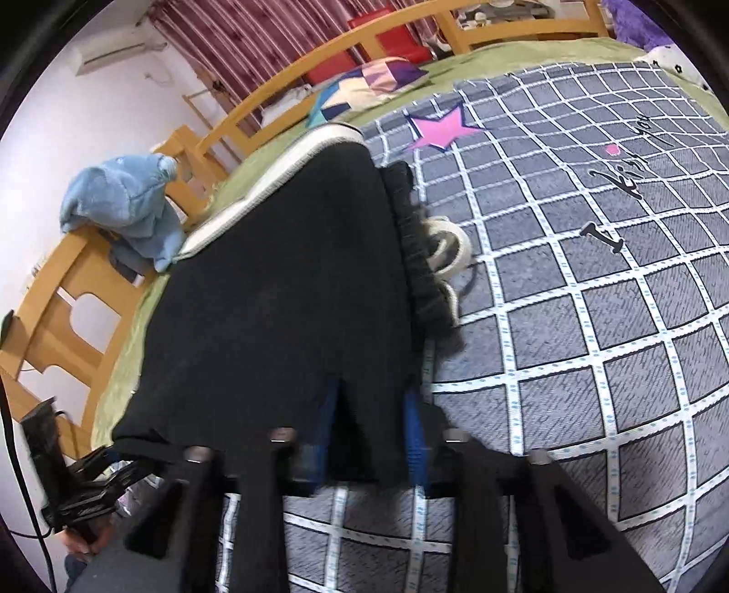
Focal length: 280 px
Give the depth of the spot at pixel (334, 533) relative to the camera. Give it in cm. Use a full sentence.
As far as I can tell, the spot at pixel (334, 533) is 10.6 cm from the camera.
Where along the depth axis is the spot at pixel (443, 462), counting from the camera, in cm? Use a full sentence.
Along the camera's viewing axis, the spot at pixel (443, 462) is 7.0 cm out.
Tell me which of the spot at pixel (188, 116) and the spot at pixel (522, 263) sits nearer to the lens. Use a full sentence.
Of the spot at pixel (522, 263) and the spot at pixel (188, 116), the one nearer the lens is the spot at pixel (522, 263).
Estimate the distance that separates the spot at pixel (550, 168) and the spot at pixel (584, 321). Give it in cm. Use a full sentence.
The spot at pixel (584, 321) lies at a distance from the spot at pixel (550, 168) of about 14.3 cm.
